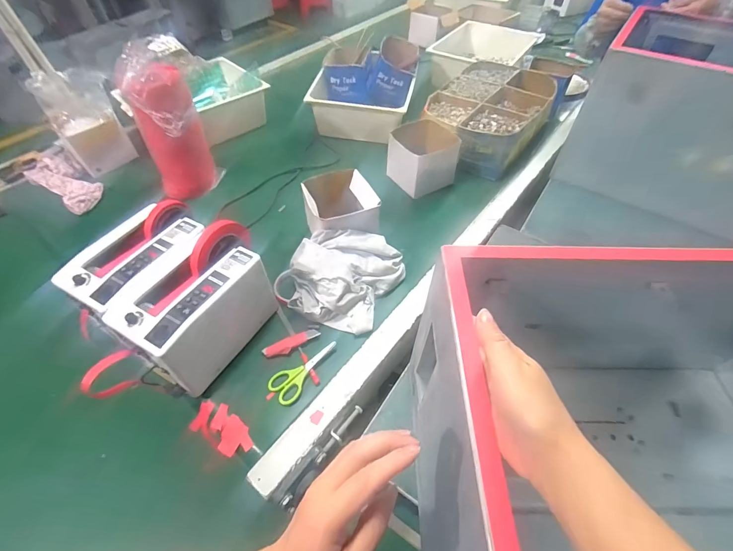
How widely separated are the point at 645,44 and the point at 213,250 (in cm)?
112.4

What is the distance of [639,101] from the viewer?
0.734 meters

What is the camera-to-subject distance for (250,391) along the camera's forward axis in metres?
0.591

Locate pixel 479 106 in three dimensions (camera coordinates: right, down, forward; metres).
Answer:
(0.290, -0.434, 0.921)

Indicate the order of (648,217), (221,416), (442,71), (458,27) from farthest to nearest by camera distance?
(458,27)
(442,71)
(648,217)
(221,416)

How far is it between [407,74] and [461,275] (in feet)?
3.050

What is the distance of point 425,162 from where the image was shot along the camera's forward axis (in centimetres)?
84.2

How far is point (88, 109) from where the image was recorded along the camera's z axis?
0.950m

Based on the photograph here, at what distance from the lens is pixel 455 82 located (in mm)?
1027

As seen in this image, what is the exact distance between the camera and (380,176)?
0.944 meters

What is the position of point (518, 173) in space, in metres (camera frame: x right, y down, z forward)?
(0.401, -0.270, 0.950)

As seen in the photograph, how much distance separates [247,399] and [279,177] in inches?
23.89

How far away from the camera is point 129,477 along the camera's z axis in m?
1.333

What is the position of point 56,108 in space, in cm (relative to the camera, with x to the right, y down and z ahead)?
(-78.6, -42.3, 91.2)

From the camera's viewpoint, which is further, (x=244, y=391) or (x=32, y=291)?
(x=32, y=291)

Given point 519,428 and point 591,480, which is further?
point 519,428

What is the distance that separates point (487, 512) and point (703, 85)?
2.816ft

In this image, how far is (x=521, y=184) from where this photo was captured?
919 mm

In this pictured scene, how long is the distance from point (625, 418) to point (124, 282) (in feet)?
2.681

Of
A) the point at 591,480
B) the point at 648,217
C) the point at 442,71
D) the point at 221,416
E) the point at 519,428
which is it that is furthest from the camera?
the point at 442,71

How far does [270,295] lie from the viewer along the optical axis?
66.6 centimetres

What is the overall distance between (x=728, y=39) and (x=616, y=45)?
0.395 metres
